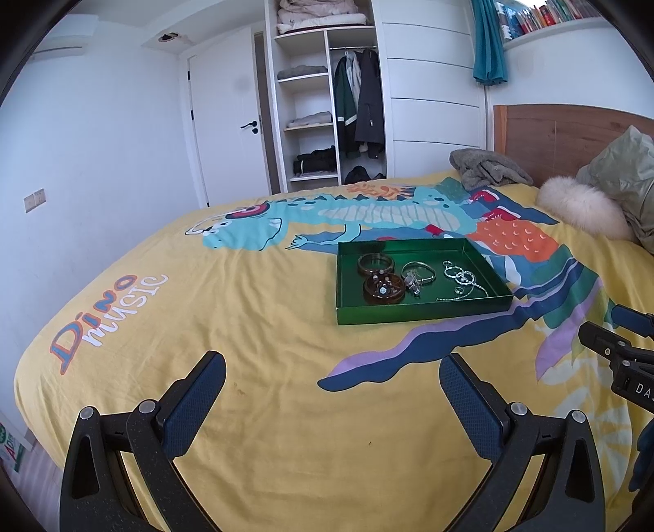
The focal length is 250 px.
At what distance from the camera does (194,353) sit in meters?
0.340

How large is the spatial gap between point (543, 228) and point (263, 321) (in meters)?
0.675

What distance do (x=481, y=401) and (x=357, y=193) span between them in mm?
1045

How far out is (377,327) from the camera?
1.195 feet

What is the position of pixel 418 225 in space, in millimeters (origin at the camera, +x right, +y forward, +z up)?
(232, 639, 142)

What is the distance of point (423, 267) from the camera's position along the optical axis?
0.491 metres

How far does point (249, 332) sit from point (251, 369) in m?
0.075

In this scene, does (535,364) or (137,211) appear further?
(137,211)

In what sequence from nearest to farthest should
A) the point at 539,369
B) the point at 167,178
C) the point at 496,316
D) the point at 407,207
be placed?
the point at 539,369
the point at 496,316
the point at 407,207
the point at 167,178

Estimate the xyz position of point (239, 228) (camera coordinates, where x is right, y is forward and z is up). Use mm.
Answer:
(-315, 801, 171)

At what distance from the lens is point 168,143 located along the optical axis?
5.664 feet

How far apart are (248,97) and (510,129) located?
192.7 cm

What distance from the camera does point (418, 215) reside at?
72.9cm

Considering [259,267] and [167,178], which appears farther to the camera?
[167,178]

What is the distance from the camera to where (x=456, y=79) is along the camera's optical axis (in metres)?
1.111

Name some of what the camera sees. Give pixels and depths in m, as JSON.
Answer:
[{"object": "bed", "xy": [254, 409], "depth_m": 0.267}, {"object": "bedspread", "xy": [245, 311], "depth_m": 0.423}, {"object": "green tray", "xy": [409, 313], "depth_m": 0.361}]

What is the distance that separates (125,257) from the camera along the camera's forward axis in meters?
0.766

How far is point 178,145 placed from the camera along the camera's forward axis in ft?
6.154
